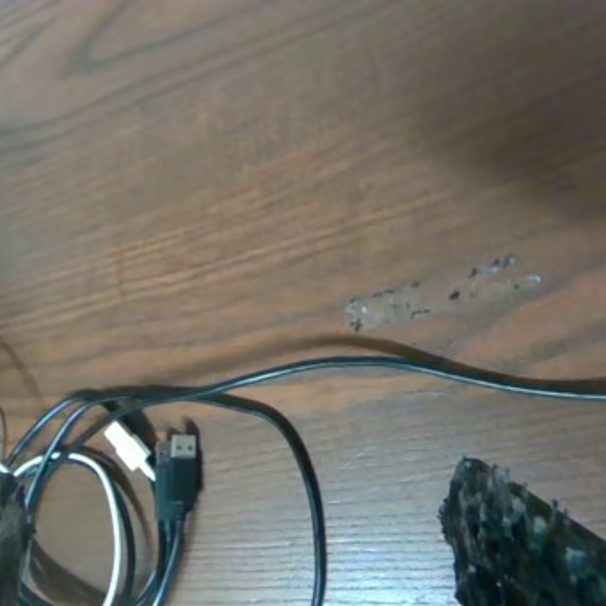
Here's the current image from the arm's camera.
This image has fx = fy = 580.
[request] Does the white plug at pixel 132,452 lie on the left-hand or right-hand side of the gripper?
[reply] Left!
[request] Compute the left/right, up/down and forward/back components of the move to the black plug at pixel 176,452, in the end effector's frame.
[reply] Move the gripper 2.4 centimeters left, 11.7 centimeters down and 17.1 centimeters forward.
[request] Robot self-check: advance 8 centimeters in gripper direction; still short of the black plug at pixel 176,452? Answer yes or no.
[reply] yes
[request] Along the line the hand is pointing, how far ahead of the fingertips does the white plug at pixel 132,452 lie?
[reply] That'd be 18.3 centimeters.
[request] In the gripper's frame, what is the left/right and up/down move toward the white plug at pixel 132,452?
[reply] You'd move 4.9 centimeters left and 12.6 centimeters down.
